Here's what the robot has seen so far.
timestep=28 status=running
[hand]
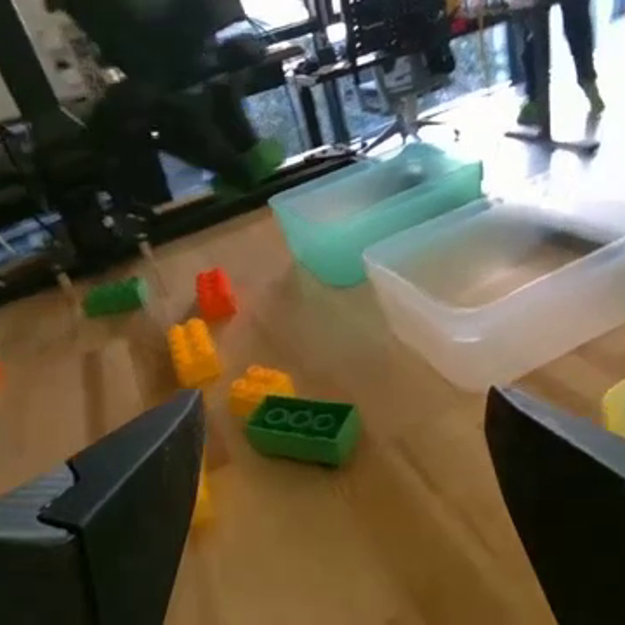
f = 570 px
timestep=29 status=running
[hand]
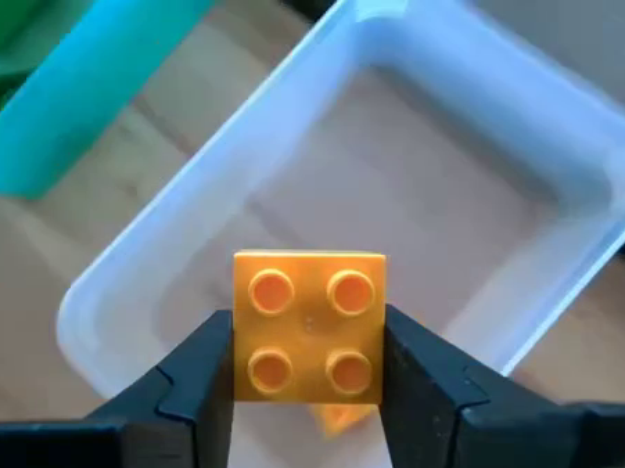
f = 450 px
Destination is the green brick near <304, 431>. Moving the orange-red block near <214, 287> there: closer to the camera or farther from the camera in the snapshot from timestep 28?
closer
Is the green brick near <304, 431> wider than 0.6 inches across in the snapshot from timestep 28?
yep
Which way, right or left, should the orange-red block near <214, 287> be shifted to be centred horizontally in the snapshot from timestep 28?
right
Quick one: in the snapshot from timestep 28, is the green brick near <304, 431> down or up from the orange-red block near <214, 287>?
down
